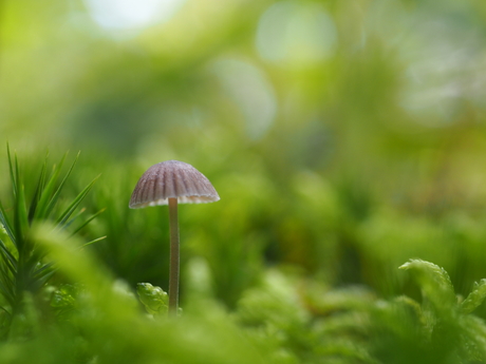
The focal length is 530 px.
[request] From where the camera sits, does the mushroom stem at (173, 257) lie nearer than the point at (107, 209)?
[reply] yes
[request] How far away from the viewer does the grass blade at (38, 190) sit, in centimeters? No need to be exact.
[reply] The grass blade at (38, 190) sits about 9cm away.
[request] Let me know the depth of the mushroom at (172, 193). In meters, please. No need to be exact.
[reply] Depth: 0.09m.
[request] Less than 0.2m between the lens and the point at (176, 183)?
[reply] yes
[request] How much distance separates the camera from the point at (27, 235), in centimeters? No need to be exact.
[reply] 8cm.
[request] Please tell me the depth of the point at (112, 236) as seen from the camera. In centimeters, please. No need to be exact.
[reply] It's roughly 12cm from the lens.
